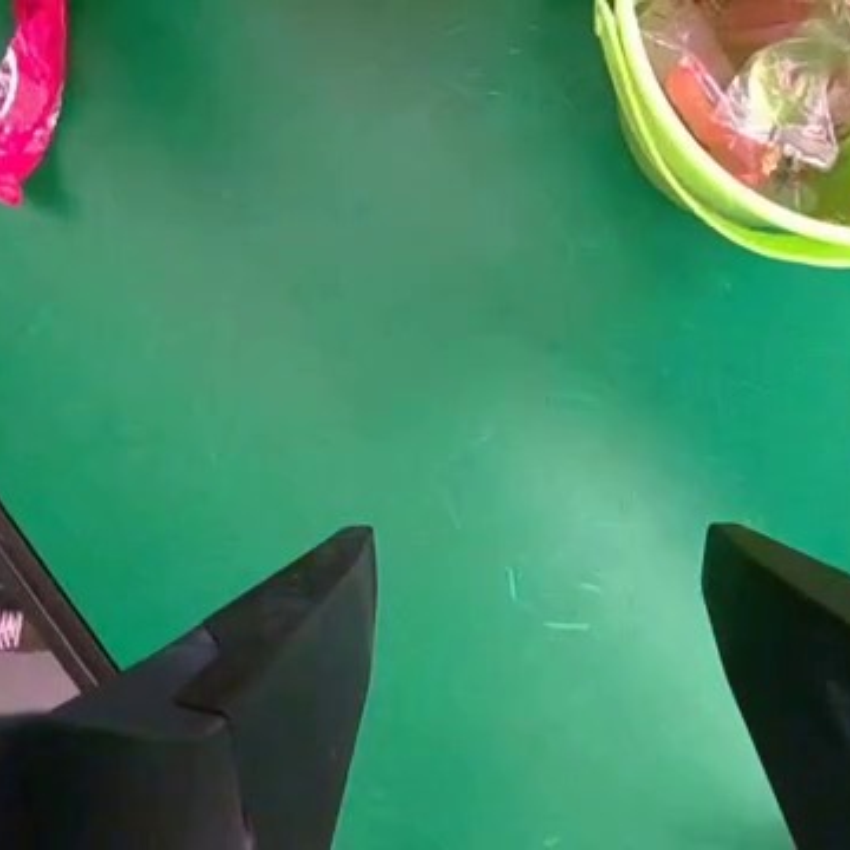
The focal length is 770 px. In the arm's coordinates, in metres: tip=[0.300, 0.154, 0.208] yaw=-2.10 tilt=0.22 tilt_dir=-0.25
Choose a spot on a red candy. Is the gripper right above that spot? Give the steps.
Red candy: at (8, 133)
Going straight down, the gripper lands at: (537, 398)
Gap right in the picture ≈ -0.203 m
Gap up in the picture ≈ 0.104 m
Picture right, in the arm's axes = (cos(yaw), sin(yaw)) = (cos(-2.10), sin(-2.10)) = (-0.505, -0.863)
Picture up, in the arm's axes = (-sin(yaw), cos(yaw)) = (0.863, -0.505)
Move = gap right × picture right + gap up × picture up = -0.203 × (-0.505, -0.863) + 0.104 × (0.863, -0.505) = (0.192, 0.123) m
New position = tip + move = (0.300, 0.154) + (0.192, 0.123) = (0.492, 0.277) m
Length of the move = √(0.192² + 0.123²) = 0.228 m
Lined up (within 0.02 m)? 0.228 ≥ 0.02, so no
